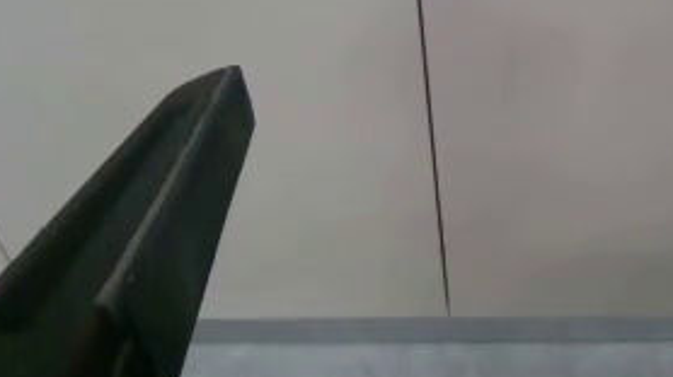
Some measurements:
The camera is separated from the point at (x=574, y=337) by 85.7 centimetres.
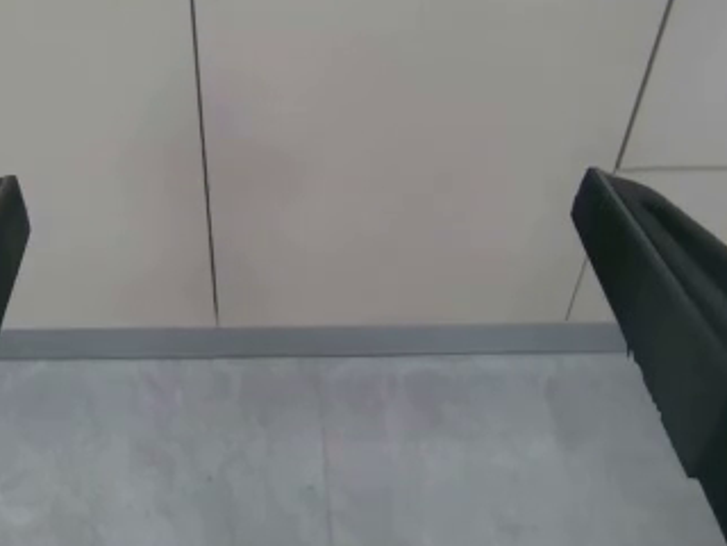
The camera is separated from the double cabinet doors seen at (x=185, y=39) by 62.4 centimetres.
